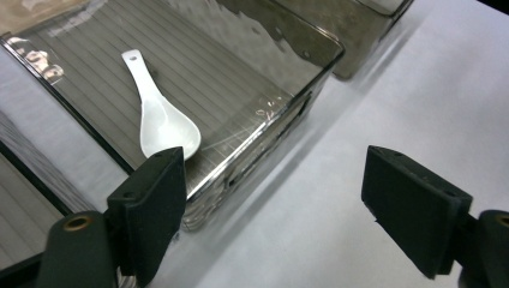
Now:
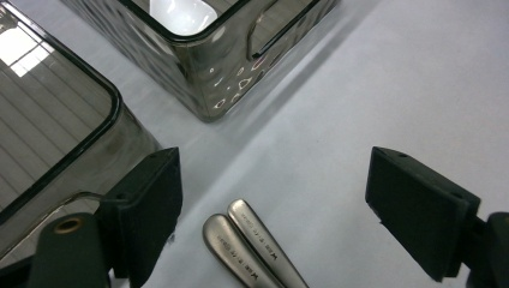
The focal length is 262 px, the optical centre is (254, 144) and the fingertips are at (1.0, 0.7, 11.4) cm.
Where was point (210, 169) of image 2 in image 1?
[188, 279]
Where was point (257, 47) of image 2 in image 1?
[234, 176]
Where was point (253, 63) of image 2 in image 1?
[230, 186]
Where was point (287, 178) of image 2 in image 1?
out of view
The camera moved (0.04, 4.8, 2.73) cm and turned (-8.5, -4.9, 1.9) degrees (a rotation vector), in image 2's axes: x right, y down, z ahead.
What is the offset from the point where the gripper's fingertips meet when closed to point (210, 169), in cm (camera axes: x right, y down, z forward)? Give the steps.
Same point in image 1: (188, 279)
Lens distortion: small
With the camera's turn undone = (188, 279) rotated by (8.5, 4.9, -1.9) degrees = (218, 233)
Shift in y = 233 - 169 = 64 px
Pixels from centre = 233 - 144 = 89 px
Depth = (focal length · move down - pixels from centre · move ahead) / shift = (262 · 4.8 - 89 · 2.73) / 64 = (1257.6 - 242.97) / 64 = 1014.63 / 64 = 15.9 cm
Right of the camera = (x - centre x) · depth / focal length = (210 - 254) · 15.9 / 262 = -2.7 cm
Down from the camera = (y - centre y) · depth / focal length = (169 - 144) · 15.9 / 262 = 1.5 cm
From the fingertips = (right, down, depth) - fingertips = (-2.7, 1.5, 15.9) - (1.0, 0.7, 11.4) = (-3.7, 0.8, 4.5) cm
Between the fingers? no
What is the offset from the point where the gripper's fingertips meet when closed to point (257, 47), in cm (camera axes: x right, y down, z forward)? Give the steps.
Same point in image 1: (234, 176)
Lens distortion: small
With the camera's turn undone = (234, 176) rotated by (8.5, 4.9, -1.9) degrees = (257, 137)
Shift in y = 137 - 47 = 90 px
Pixels from centre = 137 - 144 = -7 px
Depth = (focal length · move down - pixels from centre · move ahead) / shift = (262 · 4.8 - (-7) · 2.73) / 90 = (1257.6 - (-19.11)) / 90 = 1276.71 / 90 = 14.2 cm
Right of the camera = (x - centre x) · depth / focal length = (257 - 254) · 14.2 / 262 = 0.2 cm
Down from the camera = (y - centre y) · depth / focal length = (47 - 144) · 14.2 / 262 = -5.3 cm
From the fingertips = (right, down, depth) - fingertips = (0.2, -5.3, 14.2) - (1.0, 0.7, 11.4) = (-0.8, -6.0, 2.8) cm
Between the fingers? no
